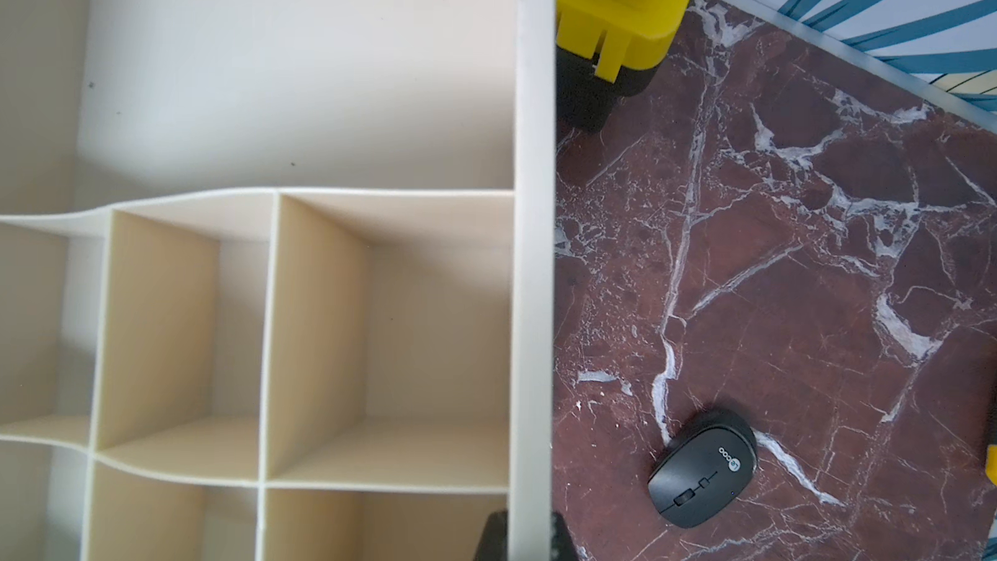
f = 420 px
Query: How much does the black mouse located at column 704, row 469 measure along its longest side? Measure in centimetres.
Result: about 10.2 centimetres
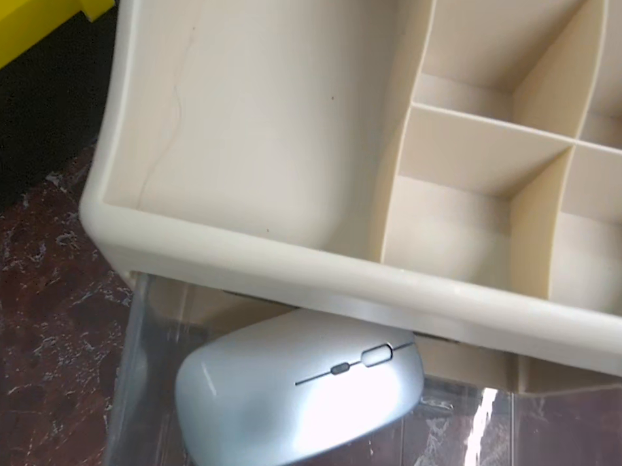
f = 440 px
Query: How much does the silver-grey mouse located at column 292, row 404 measure along its longest side? Measure in centimetres.
Result: about 10.7 centimetres
